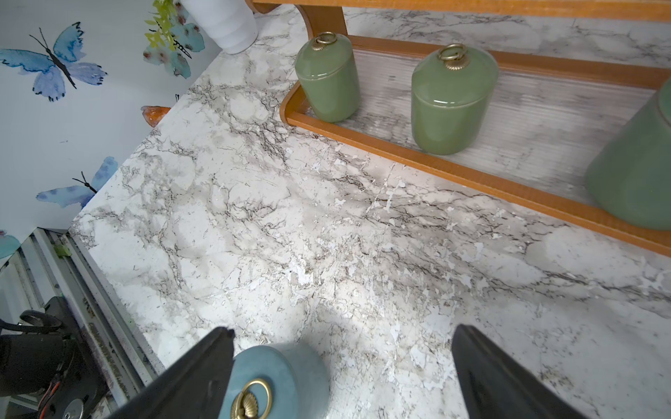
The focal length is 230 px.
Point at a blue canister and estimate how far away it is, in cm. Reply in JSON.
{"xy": [278, 383], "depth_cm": 16.5}
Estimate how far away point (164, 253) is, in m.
0.355
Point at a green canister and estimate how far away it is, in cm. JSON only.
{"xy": [455, 77], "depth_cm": 20.6}
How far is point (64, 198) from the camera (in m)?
0.489
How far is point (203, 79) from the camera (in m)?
0.523
